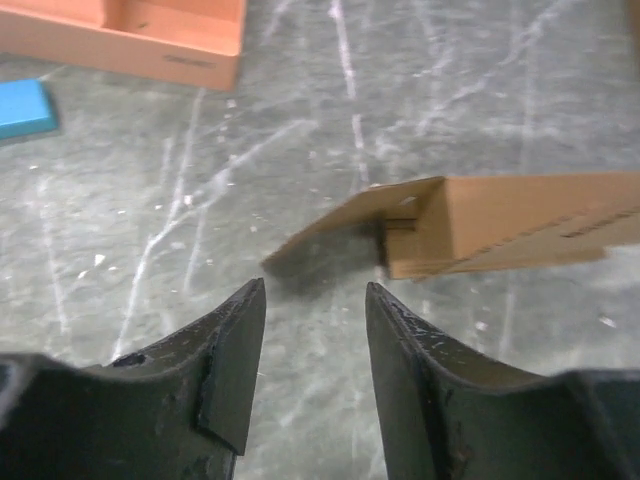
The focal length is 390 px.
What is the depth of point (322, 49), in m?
0.328
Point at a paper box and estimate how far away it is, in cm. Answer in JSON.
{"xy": [447, 224], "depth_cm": 23.0}
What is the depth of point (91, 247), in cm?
24.5
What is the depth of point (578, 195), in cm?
24.9
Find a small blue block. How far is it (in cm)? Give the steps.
Pixel: (25, 109)
Endpoints: (20, 80), (29, 133)
Size in the image = sqrt((29 - 20)^2 + (133 - 80)^2) = 54 px
True size ≈ 3.2 cm
Distance from the camera = focal length * true size / size in the image = 390 * 3.2 / 54 = 23.1 cm
